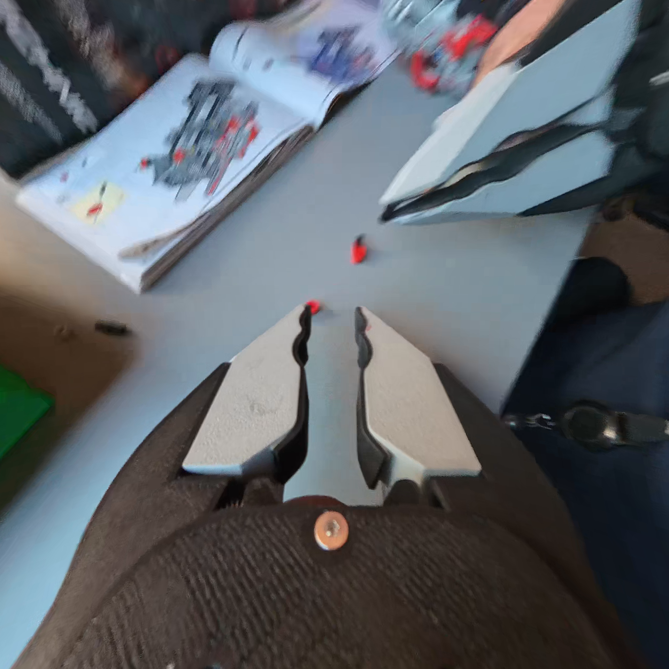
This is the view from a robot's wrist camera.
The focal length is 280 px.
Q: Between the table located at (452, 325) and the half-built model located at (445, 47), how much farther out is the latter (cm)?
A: That's about 4.0 cm.
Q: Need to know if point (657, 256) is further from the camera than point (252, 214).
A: yes
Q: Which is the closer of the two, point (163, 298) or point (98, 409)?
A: Point (98, 409), it seems.
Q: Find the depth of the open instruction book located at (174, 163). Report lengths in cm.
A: 20.9 cm or so.
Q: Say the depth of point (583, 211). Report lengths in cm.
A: The camera is 23.5 cm from point (583, 211).
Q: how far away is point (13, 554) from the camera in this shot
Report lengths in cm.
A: Close to 13.8 cm.
